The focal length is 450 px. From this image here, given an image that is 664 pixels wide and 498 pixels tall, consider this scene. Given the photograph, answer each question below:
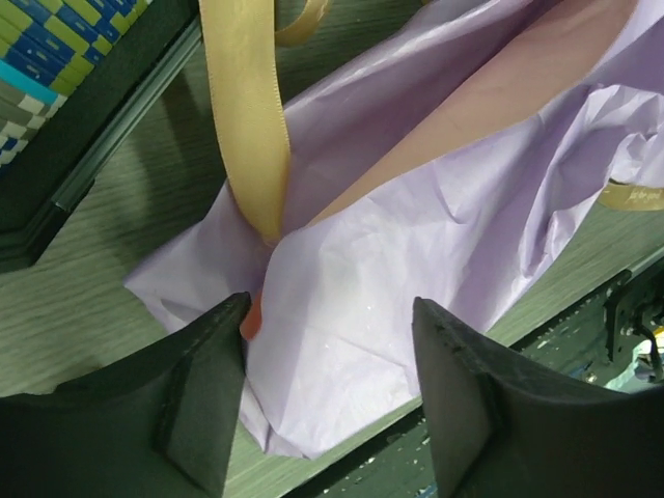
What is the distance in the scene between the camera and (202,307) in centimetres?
15.9

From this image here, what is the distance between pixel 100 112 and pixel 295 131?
6.4cm

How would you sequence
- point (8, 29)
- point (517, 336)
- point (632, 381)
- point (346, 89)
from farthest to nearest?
1. point (632, 381)
2. point (517, 336)
3. point (346, 89)
4. point (8, 29)

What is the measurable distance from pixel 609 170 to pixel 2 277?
0.838 feet

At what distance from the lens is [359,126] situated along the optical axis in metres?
0.165

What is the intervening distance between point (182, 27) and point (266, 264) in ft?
0.259

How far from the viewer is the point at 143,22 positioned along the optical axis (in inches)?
4.39

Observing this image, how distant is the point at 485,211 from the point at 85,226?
176mm

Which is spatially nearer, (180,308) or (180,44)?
(180,44)

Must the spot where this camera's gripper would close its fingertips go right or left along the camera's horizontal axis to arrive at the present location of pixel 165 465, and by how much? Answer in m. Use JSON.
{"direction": "left", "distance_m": 0.028}

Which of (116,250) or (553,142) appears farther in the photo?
(553,142)

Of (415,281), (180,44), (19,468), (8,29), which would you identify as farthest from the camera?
(415,281)

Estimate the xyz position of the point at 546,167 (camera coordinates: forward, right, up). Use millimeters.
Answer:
(214, 103, 39)

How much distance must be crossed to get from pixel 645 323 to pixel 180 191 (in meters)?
0.440

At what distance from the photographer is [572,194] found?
0.217 m

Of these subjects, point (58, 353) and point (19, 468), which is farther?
point (58, 353)

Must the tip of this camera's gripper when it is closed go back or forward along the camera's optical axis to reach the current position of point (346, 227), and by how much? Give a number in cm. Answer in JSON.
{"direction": "forward", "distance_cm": 2.2}

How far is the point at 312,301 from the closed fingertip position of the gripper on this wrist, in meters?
0.019

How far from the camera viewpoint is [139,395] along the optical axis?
0.225 feet

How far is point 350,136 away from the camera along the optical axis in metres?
0.165

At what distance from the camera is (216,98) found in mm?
129

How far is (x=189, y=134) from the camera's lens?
0.567 feet

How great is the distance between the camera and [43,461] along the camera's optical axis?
0.050 m

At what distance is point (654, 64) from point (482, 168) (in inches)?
4.32

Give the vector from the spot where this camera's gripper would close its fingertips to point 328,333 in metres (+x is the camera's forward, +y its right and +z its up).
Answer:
(0.029, 0.000, -0.015)

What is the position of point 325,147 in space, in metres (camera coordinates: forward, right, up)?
(0.164, -0.002, 0.037)

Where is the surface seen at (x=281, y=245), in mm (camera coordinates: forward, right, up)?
(149, -17, 1)
